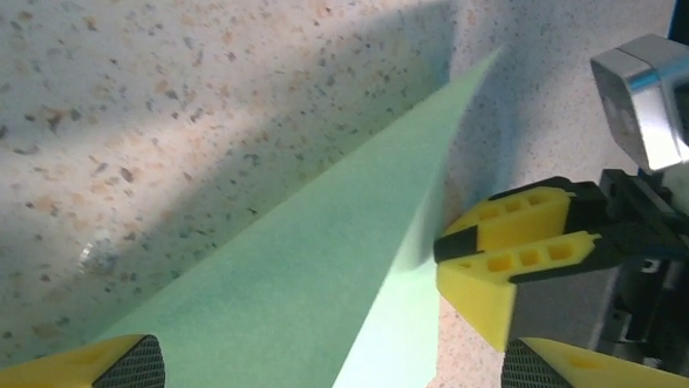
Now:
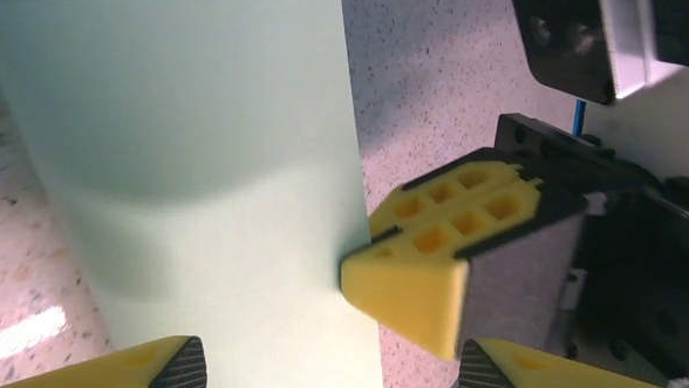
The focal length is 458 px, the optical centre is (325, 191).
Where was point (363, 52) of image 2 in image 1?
[492, 88]
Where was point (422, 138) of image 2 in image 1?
[523, 168]
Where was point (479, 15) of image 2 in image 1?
[580, 54]
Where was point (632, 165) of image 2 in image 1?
moved
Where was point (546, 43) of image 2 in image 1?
moved
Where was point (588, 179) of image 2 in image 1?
moved
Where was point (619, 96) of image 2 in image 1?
moved
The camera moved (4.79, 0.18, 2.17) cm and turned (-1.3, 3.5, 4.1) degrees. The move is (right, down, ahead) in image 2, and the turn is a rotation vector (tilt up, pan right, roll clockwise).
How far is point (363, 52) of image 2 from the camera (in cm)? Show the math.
In image 1: (492, 88)
Lens distortion: small
With the camera's turn undone = (492, 88) rotated by (1.3, -3.5, -4.1) degrees = (454, 69)
Shift in x = 454 - 363 = 91 px
Pixels from centre = 454 - 325 = 129 px
Depth = (focal length * move right - pixels from centre * move ahead) / shift = (458 * 4.79 - 129 * 2.17) / 91 = (2193.82 - 279.93) / 91 = 1913.89 / 91 = 21.0 cm
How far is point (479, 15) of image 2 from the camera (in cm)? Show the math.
In image 1: (580, 54)
Lens distortion: small
With the camera's turn undone = (580, 54) rotated by (1.3, -3.5, -4.1) degrees = (536, 30)
Shift in x = 536 - 479 = 57 px
Pixels from centre = 536 - 325 = 211 px
Depth = (focal length * move right - pixels from centre * move ahead) / shift = (458 * 4.79 - 211 * 2.17) / 57 = (2193.82 - 457.87) / 57 = 1735.95 / 57 = 30.5 cm
